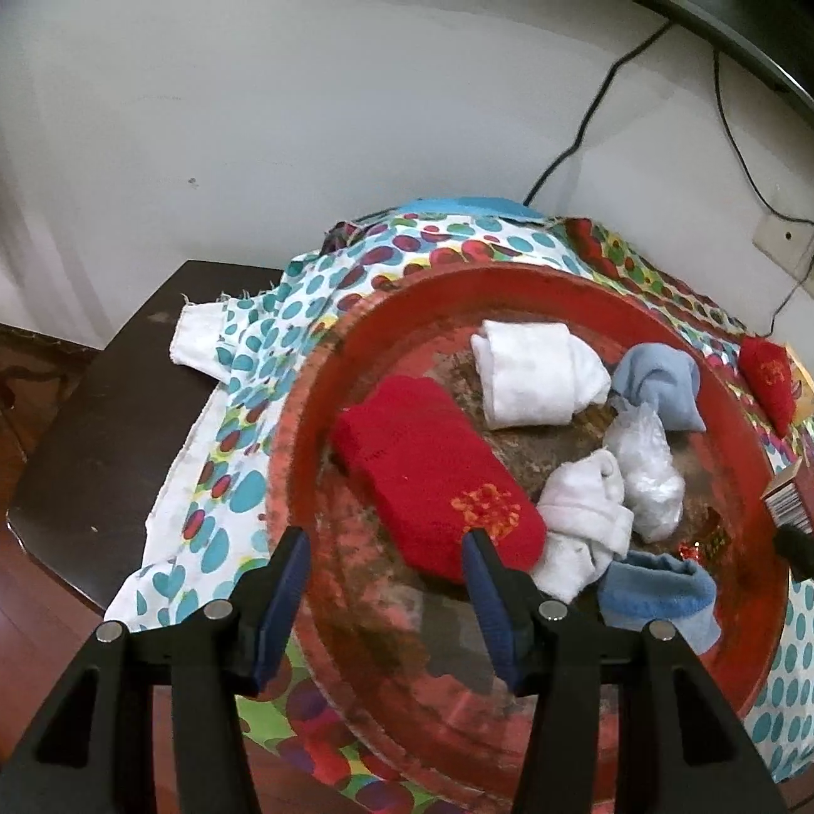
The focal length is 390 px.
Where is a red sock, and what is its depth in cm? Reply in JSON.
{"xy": [434, 481], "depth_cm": 14.2}
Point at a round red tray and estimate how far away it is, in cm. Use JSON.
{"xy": [389, 640], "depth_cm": 14.7}
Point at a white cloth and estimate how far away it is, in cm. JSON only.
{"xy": [539, 374], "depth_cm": 19.0}
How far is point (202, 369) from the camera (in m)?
0.38
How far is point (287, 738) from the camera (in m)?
0.12
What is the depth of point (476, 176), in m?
0.35
